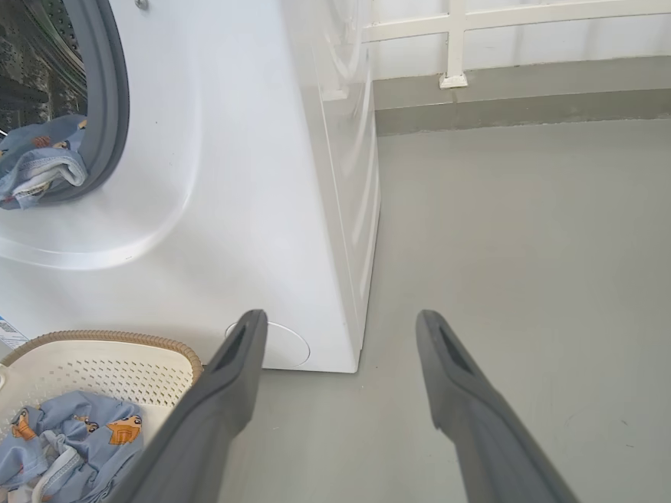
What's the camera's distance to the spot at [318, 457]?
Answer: The spot at [318, 457] lies at roughly 42.1 centimetres from the camera.
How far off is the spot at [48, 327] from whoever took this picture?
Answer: Along the camera's viewing axis, the spot at [48, 327] is 50.5 centimetres out.
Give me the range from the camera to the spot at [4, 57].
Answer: The camera depth at the spot at [4, 57] is 52.8 centimetres.
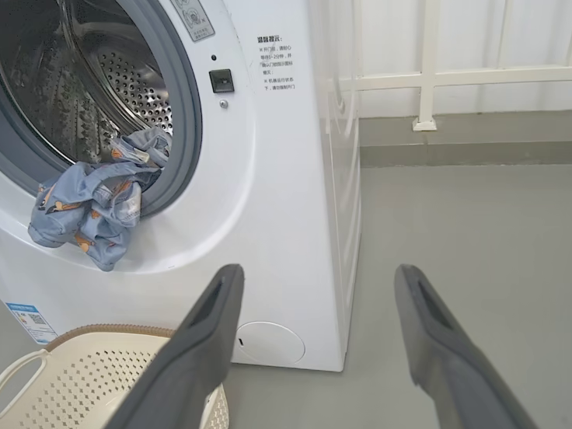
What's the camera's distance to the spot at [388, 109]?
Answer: The spot at [388, 109] lies at roughly 117.5 centimetres from the camera.
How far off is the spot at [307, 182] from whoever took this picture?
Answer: Along the camera's viewing axis, the spot at [307, 182] is 38.8 centimetres out.
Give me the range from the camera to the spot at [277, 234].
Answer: The camera depth at the spot at [277, 234] is 43.6 centimetres.
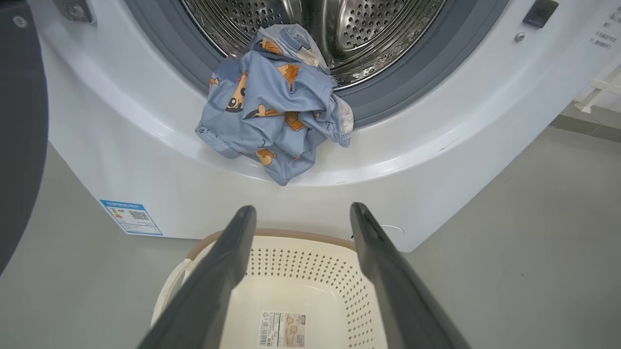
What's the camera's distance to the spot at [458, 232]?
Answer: The spot at [458, 232] lies at roughly 57.7 centimetres from the camera.
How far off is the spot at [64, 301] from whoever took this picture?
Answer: Along the camera's viewing axis, the spot at [64, 301] is 35.9 centimetres out.
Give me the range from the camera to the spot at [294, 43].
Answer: The camera depth at the spot at [294, 43] is 30.4 centimetres.
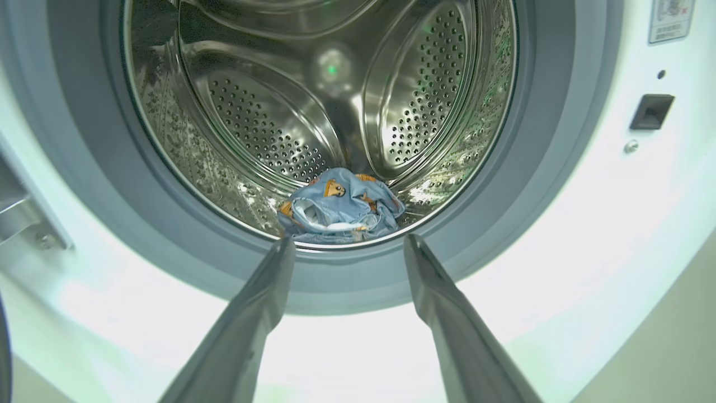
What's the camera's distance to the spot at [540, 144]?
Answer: The spot at [540, 144] lies at roughly 17.4 centimetres from the camera.
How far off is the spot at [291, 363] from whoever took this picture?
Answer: Along the camera's viewing axis, the spot at [291, 363] is 25.2 centimetres out.
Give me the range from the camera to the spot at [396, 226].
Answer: The camera depth at the spot at [396, 226] is 29.3 centimetres.
